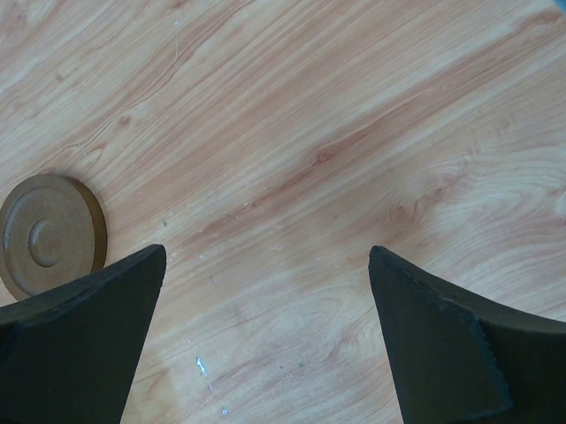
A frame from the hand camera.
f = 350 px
The depth of the surface at (283, 283) is 8.6 inches.
The camera's distance to the surface at (501, 202) comes out to 7.2 inches.
Looking through the camera, the dark coaster at (49, 233) is about 11.0 inches away.
The z-distance from the camera to the surface at (427, 200) is 7.7 inches.
Between the surface at (26, 330) and the surface at (468, 27), the lens is nearest to the surface at (26, 330).
